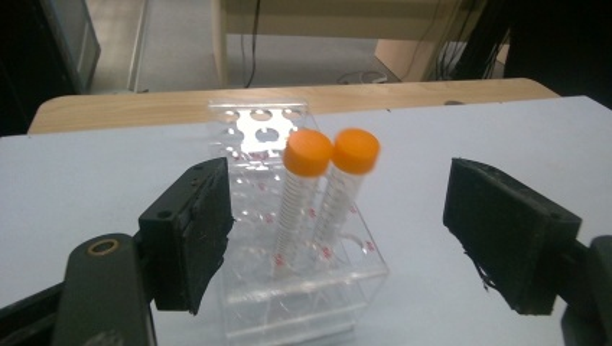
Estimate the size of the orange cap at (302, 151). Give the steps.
True size ≈ 1.8 cm
Edge pixels: (287, 147), (328, 159)
Size in the image = √((328 - 287)² + (159 - 147)²) = 43 px
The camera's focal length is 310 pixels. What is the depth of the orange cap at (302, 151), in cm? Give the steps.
Depth = focal length × true size / size in the image = 310 × 1.8 / 43 = 13.0 cm
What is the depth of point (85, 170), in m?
0.263
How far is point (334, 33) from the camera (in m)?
1.500
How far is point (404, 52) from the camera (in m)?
1.912
